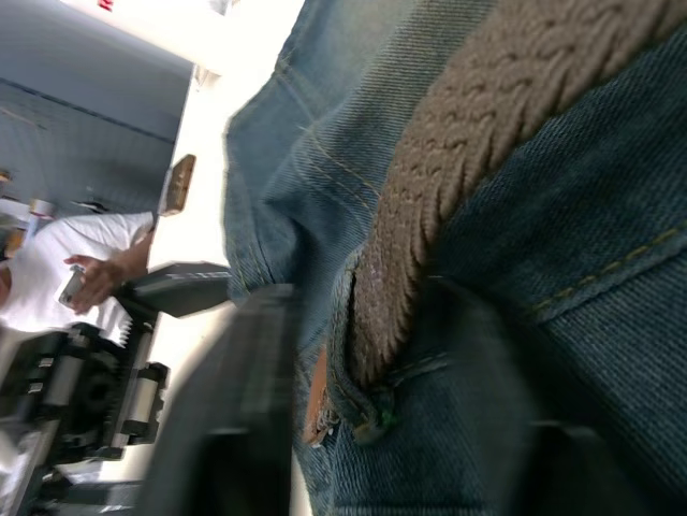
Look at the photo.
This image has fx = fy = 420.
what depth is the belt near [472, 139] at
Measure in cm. 7
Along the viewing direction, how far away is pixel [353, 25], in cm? 18
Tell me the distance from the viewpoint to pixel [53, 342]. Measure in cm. 18
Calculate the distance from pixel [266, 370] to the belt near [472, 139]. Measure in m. 0.05
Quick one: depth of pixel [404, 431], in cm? 9
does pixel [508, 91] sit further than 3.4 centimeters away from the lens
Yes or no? yes
